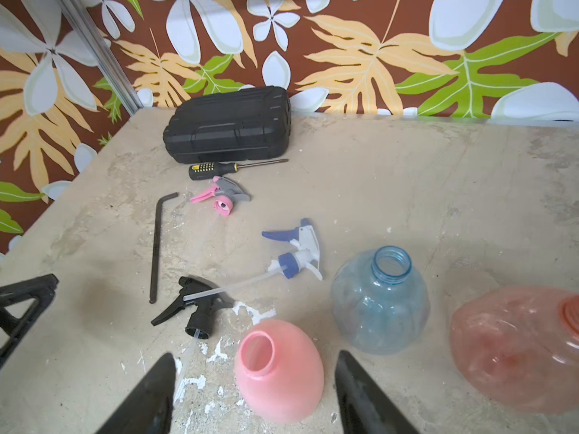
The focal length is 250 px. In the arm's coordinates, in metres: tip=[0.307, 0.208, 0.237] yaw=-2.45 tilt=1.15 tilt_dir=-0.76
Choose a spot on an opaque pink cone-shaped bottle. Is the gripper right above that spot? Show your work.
Opaque pink cone-shaped bottle: at (278, 362)
Spot straight below the gripper: (296, 401)
Offset right in the image ≈ -0.006 m
Offset up in the image ≈ 0.018 m
Image right, in the arm's axes = (cos(yaw), sin(yaw)) = (cos(-2.45), sin(-2.45)) = (-0.770, -0.638)
Image up, in the arm's axes = (-sin(yaw), cos(yaw)) = (0.638, -0.770)
Move = offset right × image right + offset up × image up = -0.006 × (-0.770, -0.638) + 0.018 × (0.638, -0.770) = (0.016, -0.010) m
New position = tip + move = (0.307, 0.208) + (0.016, -0.010) = (0.323, 0.198) m
Distance to move = √(0.016² + (-0.010)²) = 0.019 m
Lined up (within 0.02 m)? 0.019 < 0.02, so yes
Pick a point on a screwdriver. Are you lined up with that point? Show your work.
Screwdriver: at (203, 171)
Spot straight below the gripper: (296, 401)
Offset right in the image ≈ -0.149 m
Offset up in the image ≈ 0.348 m
Image right, in the arm's axes = (cos(yaw), sin(yaw)) = (cos(-2.45), sin(-2.45)) = (-0.770, -0.638)
Image up, in the arm's axes = (-sin(yaw), cos(yaw)) = (0.638, -0.770)
Move = offset right × image right + offset up × image up = -0.149 × (-0.770, -0.638) + 0.348 × (0.638, -0.770) = (0.337, -0.173) m
New position = tip + move = (0.307, 0.208) + (0.337, -0.173) = (0.644, 0.035) m
Distance to move = √(0.337² + (-0.173)²) = 0.379 m
Lined up (within 0.02 m)? 0.379 ≥ 0.02, so no
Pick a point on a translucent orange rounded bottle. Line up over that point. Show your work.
Translucent orange rounded bottle: at (529, 337)
Spot straight below the gripper: (296, 401)
Offset right in the image ≈ 0.174 m
Offset up in the image ≈ 0.036 m
Image right, in the arm's axes = (cos(yaw), sin(yaw)) = (cos(-2.45), sin(-2.45)) = (-0.770, -0.638)
Image up, in the arm's axes = (-sin(yaw), cos(yaw)) = (0.638, -0.770)
Move = offset right × image right + offset up × image up = 0.174 × (-0.770, -0.638) + 0.036 × (0.638, -0.770) = (-0.111, -0.139) m
New position = tip + move = (0.307, 0.208) + (-0.111, -0.139) = (0.196, 0.069) m
Distance to move = √((-0.111)² + (-0.139)²) = 0.178 m
Lined up already (within 0.02 m)? 0.178 ≥ 0.02, so no
